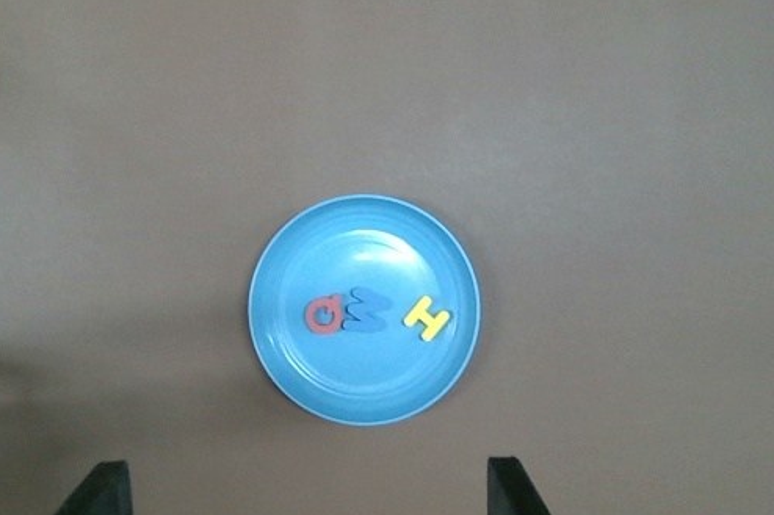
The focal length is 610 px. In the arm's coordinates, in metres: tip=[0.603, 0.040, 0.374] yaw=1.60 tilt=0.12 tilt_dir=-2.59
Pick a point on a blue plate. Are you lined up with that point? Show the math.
Blue plate: at (364, 287)
Going straight down, the gripper lands at: (361, 310)
Error right in the picture ≈ 0.003 m
Error up in the picture ≈ 0.020 m
Picture right, in the arm's axes = (cos(yaw), sin(yaw)) = (cos(1.60), sin(1.60)) = (-0.029, 1.000)
Picture up, in the arm's axes = (-sin(yaw), cos(yaw)) = (-1.000, -0.029)
Move = error right × picture right + error up × picture up = 0.003 × (-0.029, 1.000) + 0.020 × (-1.000, -0.029) = (-0.020, 0.002) m
New position = tip + move = (0.603, 0.040) + (-0.020, 0.002) = (0.583, 0.042) m
Length of the move = √((-0.020)² + 0.002²) = 0.02010 m
Lined up (within 0.02 m)? 0.02010 ≥ 0.02, so no
